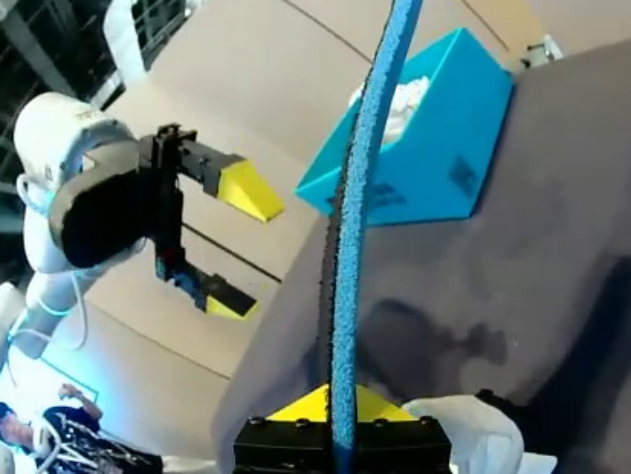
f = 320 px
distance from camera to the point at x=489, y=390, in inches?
8.9 in
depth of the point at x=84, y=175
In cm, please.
18.5 cm
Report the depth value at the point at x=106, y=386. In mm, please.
1505 mm
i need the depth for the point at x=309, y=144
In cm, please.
186.0 cm
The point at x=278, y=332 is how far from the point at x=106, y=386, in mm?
1591 mm
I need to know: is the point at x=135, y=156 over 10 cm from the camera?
yes
